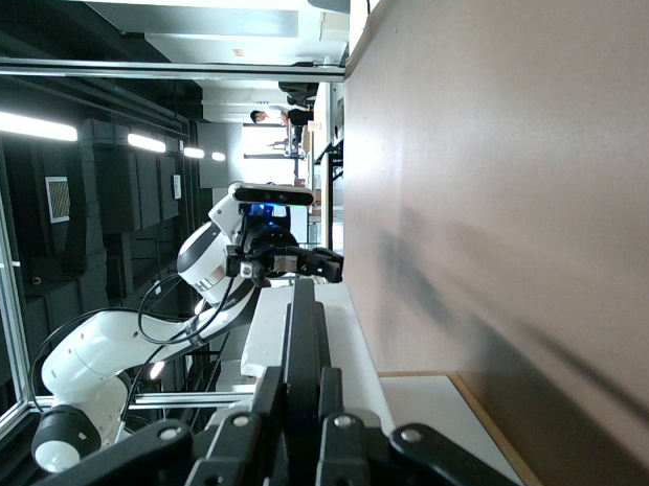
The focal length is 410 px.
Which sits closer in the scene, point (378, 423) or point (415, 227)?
point (378, 423)

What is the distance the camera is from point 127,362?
0.658 m

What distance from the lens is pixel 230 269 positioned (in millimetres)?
546

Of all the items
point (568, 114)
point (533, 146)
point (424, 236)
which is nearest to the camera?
point (568, 114)

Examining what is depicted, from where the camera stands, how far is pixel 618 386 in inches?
8.26

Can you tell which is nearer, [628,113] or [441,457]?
[441,457]

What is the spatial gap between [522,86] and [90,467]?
33.5 cm

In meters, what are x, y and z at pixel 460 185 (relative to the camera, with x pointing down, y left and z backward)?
(-0.060, -0.142, -0.422)

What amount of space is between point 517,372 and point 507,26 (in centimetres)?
27.5

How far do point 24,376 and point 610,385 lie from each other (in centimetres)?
178.0

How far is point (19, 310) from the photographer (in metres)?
1.410

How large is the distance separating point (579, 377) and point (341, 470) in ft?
0.705

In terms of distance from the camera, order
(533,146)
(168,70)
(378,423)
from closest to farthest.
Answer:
(378,423), (533,146), (168,70)

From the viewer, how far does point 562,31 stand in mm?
252

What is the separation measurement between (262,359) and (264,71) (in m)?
1.173

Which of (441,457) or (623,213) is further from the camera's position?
(623,213)

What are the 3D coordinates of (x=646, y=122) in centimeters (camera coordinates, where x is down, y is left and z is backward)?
(-5.8, -15.6, -19.1)

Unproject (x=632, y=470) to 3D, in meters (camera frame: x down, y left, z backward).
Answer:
(0.116, -0.157, -0.202)

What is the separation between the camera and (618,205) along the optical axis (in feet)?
0.685

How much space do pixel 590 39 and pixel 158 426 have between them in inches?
11.22

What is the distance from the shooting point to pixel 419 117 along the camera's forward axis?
1.822 feet

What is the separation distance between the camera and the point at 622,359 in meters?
0.207

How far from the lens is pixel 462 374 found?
420 mm
